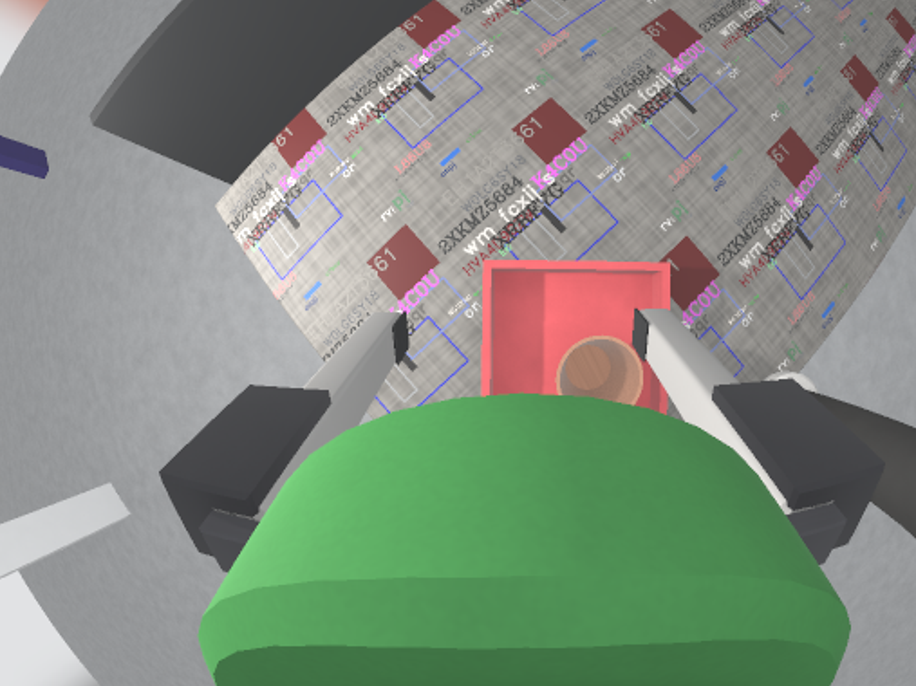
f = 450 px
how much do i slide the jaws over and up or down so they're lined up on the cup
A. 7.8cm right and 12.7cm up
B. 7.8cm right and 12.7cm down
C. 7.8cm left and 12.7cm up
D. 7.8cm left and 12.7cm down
B. 7.8cm right and 12.7cm down
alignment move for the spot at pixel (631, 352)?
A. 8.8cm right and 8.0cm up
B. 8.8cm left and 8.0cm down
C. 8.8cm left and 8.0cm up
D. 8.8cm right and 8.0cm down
D. 8.8cm right and 8.0cm down
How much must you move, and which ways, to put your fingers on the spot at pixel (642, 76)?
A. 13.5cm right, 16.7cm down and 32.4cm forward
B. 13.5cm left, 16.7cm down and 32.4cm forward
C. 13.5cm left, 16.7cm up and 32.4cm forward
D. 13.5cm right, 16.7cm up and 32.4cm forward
D. 13.5cm right, 16.7cm up and 32.4cm forward
